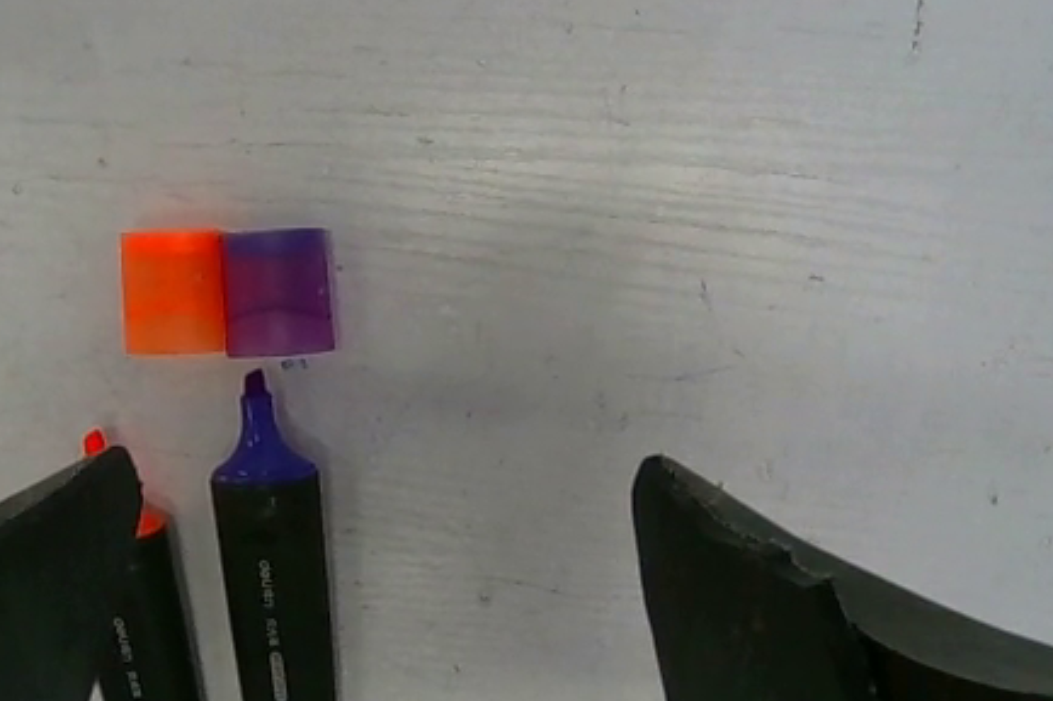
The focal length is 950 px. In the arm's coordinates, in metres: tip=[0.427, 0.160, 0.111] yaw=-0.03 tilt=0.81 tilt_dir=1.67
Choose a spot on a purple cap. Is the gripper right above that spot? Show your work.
Purple cap: pixel (272, 268)
Going straight down, the gripper lands at: (448, 409)
Offset right in the image ≈ -0.041 m
Offset up in the image ≈ 0.035 m
Image right, in the arm's axes = (cos(yaw), sin(yaw)) = (cos(-0.03), sin(-0.03)) = (1.000, -0.030)
Image up, in the arm's axes = (-sin(yaw), cos(yaw)) = (0.030, 1.000)
Move = offset right * image right + offset up * image up = -0.041 * (1.000, -0.030) + 0.035 * (0.030, 1.000) = (-0.040, 0.036) m
Target = tip + move = (0.427, 0.160) + (-0.040, 0.036) = (0.387, 0.196) m
Distance to move = sqrt((-0.040)^2 + 0.036^2) = 0.054 m
Lined up (within 0.02 m)? 0.054 >= 0.02, so no
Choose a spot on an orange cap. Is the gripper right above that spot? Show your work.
Orange cap: pixel (171, 268)
Going straight down, the gripper lands at: (448, 409)
Offset right in the image ≈ -0.067 m
Offset up in the image ≈ 0.035 m
Image right, in the arm's axes = (cos(yaw), sin(yaw)) = (cos(-0.03), sin(-0.03)) = (1.000, -0.030)
Image up, in the arm's axes = (-sin(yaw), cos(yaw)) = (0.030, 1.000)
Move = offset right * image right + offset up * image up = -0.067 * (1.000, -0.030) + 0.035 * (0.030, 1.000) = (-0.066, 0.037) m
Target = tip + move = (0.427, 0.160) + (-0.066, 0.037) = (0.361, 0.197) m
Distance to move = sqrt((-0.066)^2 + 0.037^2) = 0.076 m
Lined up (within 0.02 m)? 0.076 >= 0.02, so no
